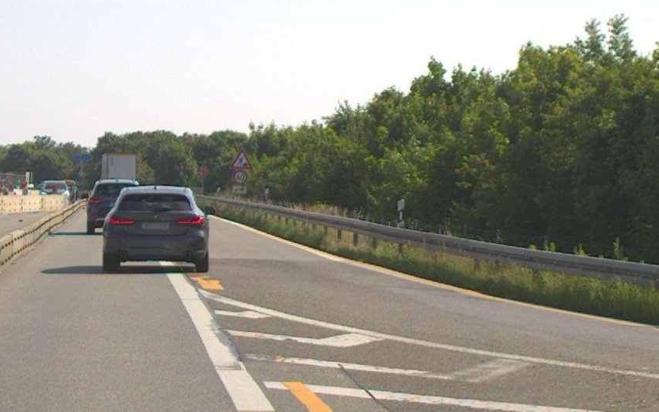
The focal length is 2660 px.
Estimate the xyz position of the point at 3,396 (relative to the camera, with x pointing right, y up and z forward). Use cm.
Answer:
(-224, -130, 1824)

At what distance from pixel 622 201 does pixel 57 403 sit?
37.6 meters

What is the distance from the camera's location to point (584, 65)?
2578 inches

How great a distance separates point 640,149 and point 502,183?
965cm

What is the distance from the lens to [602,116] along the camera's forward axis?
60485 mm

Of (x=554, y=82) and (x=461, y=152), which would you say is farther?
(x=461, y=152)

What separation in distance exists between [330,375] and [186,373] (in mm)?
1146

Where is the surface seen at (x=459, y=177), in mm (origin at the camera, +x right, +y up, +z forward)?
(3767, 814, 77581)

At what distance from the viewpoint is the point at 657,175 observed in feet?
174

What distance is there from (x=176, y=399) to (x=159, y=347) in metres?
5.75

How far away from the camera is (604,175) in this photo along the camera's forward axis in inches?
2184

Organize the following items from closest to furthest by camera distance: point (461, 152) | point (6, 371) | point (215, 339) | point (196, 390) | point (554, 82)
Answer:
point (196, 390) → point (6, 371) → point (215, 339) → point (554, 82) → point (461, 152)

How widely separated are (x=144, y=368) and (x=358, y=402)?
134 inches

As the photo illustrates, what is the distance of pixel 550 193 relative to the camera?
6250 cm

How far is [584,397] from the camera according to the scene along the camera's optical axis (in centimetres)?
1923

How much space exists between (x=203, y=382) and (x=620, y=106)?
38.8 m

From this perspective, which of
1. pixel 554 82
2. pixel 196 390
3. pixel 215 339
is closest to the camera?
pixel 196 390

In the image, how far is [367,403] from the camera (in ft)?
59.1

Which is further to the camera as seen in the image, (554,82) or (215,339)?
(554,82)

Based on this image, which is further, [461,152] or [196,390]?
[461,152]

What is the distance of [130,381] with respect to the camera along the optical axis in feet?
64.9

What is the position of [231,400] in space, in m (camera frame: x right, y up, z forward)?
(-0.68, -1.33, 18.35)

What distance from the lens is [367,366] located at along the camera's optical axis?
21968 millimetres
